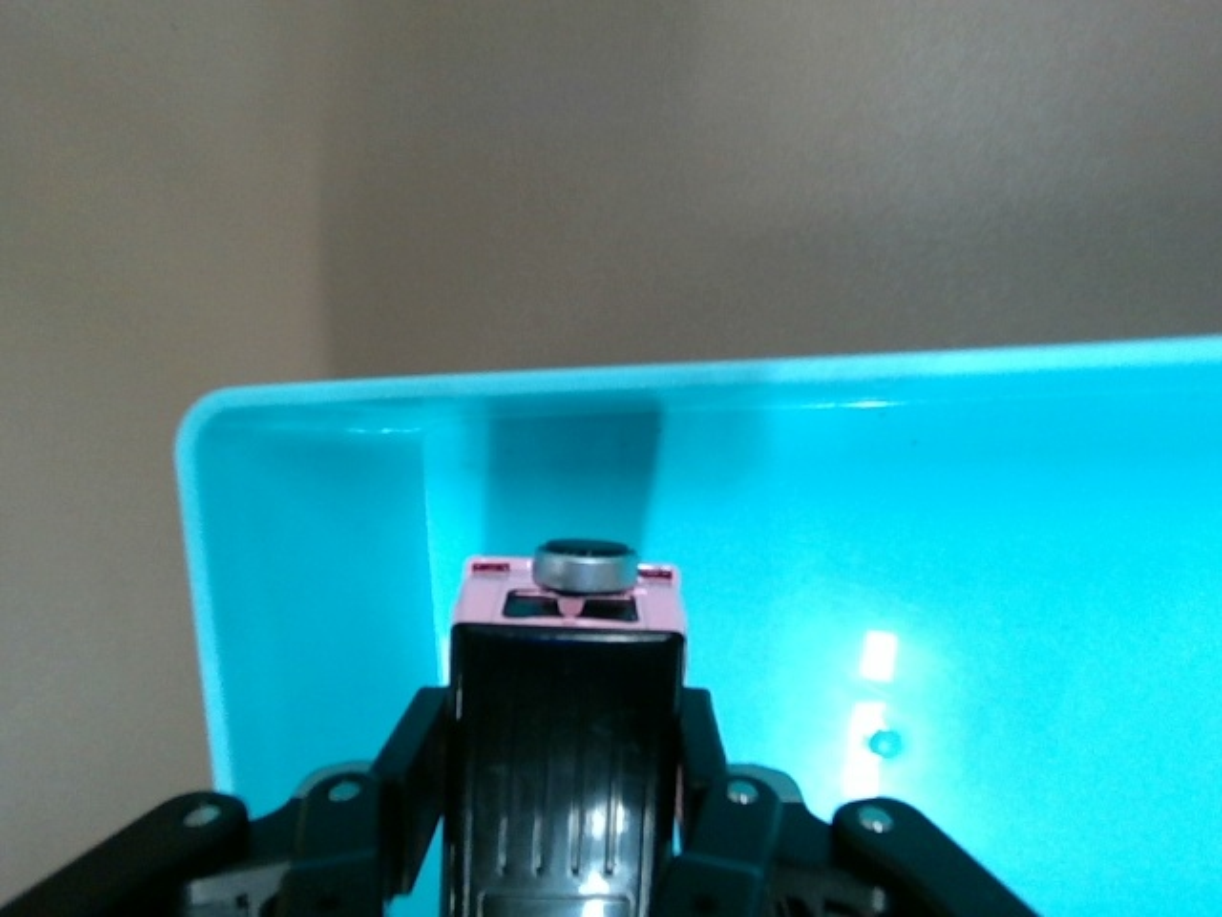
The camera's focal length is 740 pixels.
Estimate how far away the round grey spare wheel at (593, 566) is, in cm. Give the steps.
Physical span ~ 2.2 cm
Opposite edges: (533, 566), (636, 566)
Apparent span = 636 - 533 = 103 px
Distance from the camera = focal length * physical span / apparent span = 740 * 2.2 / 103 = 15.8 cm
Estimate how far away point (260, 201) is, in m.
0.251
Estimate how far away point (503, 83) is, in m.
0.234
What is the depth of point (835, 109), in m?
0.220
